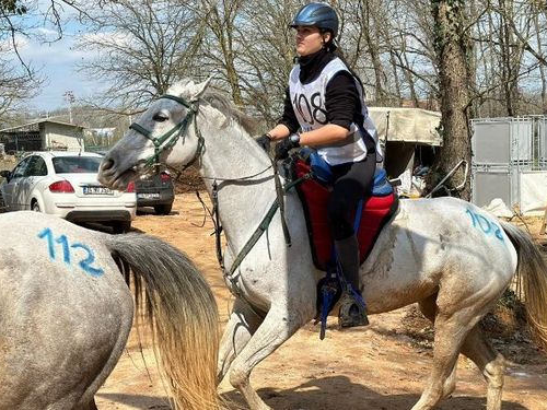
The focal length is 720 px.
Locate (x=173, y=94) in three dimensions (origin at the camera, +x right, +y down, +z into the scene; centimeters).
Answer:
(-61, -67, 439)

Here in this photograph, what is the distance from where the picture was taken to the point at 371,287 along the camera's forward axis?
4608 mm

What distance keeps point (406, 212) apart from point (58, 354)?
268 centimetres

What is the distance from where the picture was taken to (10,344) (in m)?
2.79

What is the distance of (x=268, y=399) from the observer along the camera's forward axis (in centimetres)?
561

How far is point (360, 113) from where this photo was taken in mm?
4335

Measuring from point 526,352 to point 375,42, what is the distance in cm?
2403

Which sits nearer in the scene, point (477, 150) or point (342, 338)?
point (342, 338)

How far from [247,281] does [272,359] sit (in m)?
2.81

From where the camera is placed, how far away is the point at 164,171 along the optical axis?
173 inches

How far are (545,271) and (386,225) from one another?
166 cm

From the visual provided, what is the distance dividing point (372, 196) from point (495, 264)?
1.20 meters

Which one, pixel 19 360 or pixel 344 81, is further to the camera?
pixel 344 81

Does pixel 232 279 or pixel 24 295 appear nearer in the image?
pixel 24 295

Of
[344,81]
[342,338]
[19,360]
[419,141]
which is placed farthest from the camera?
[419,141]

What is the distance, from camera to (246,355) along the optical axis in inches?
163

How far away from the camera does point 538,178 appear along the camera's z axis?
19.7 metres

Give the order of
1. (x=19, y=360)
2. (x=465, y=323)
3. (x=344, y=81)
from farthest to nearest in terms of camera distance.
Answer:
(x=465, y=323)
(x=344, y=81)
(x=19, y=360)

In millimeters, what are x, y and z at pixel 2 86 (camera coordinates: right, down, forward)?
(-6655, -2904, 17807)

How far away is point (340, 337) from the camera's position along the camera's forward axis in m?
7.67

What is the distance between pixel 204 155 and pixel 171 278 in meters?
1.10

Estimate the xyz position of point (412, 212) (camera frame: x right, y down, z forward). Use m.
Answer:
(0.94, 0.05, 4.88)

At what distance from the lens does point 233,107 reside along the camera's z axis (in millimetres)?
4469
